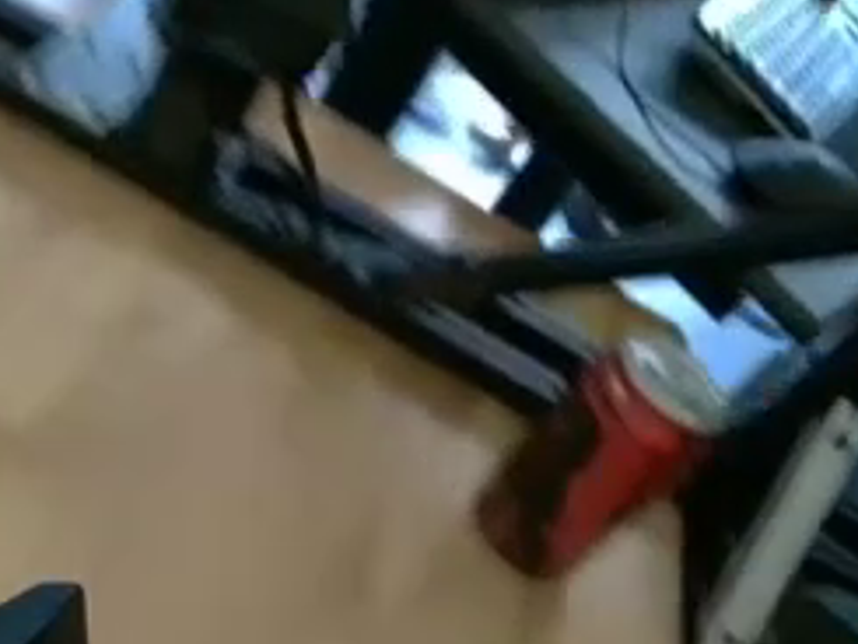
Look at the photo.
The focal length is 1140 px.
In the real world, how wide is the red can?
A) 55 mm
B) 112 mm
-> A)
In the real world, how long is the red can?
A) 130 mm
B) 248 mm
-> A)
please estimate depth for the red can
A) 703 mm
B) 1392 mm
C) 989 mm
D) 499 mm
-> D)
